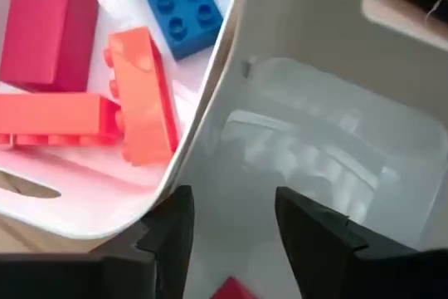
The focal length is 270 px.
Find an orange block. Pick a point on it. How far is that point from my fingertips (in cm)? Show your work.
Where the fingertips would meet: at (238, 197), depth ≈ 10.9 cm
Orange block: at (31, 119), depth ≈ 12.5 cm
Forward = object depth − fingertip depth = 12.5 − 10.9 = 1.6 cm
Right of the fingertips ≈ -9.5 cm
Down from the fingertips ≈ -3.4 cm
Total distance = √(forward² + right² + down²) = √(1.6² + (-9.5)² + (-3.4)²) = 10.2 cm
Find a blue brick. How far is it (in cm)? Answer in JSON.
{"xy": [189, 17], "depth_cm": 14.0}
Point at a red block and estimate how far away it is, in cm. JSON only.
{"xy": [50, 34], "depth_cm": 13.1}
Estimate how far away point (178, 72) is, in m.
0.150
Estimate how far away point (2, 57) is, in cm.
13.0
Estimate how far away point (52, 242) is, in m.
0.161
